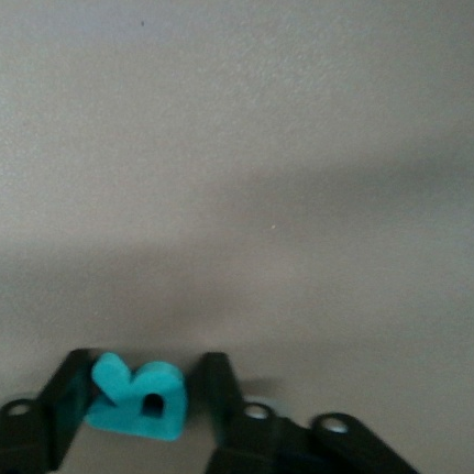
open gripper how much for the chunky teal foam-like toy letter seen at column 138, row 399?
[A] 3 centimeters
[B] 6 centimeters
[A]

